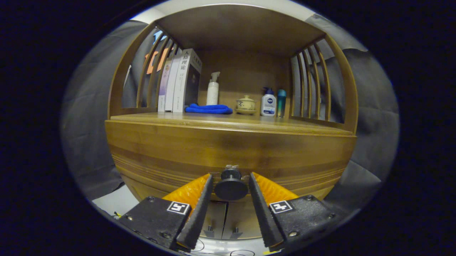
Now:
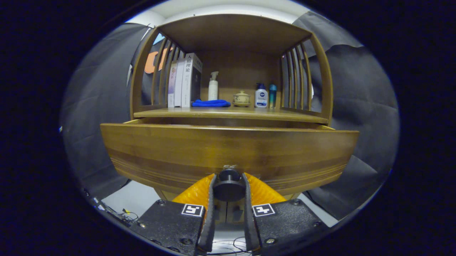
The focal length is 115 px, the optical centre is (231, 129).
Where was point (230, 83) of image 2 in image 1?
[233, 86]
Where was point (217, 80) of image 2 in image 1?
[218, 82]
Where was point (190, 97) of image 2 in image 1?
[183, 101]
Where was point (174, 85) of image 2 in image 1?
[166, 86]
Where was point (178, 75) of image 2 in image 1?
[172, 73]
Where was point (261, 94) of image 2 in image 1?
[269, 100]
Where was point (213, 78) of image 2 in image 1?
[214, 79]
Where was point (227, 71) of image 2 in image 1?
[230, 73]
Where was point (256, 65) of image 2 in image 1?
[263, 67]
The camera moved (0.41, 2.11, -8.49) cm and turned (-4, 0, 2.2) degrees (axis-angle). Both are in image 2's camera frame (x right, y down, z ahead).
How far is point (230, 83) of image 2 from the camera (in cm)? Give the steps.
Match in image 1: (233, 86)
Lens distortion: too large to triangulate
Estimated depth ≈ 52.2 cm
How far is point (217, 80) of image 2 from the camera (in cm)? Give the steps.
Match in image 1: (218, 82)
Lens distortion: too large to triangulate
Estimated depth ≈ 51.7 cm
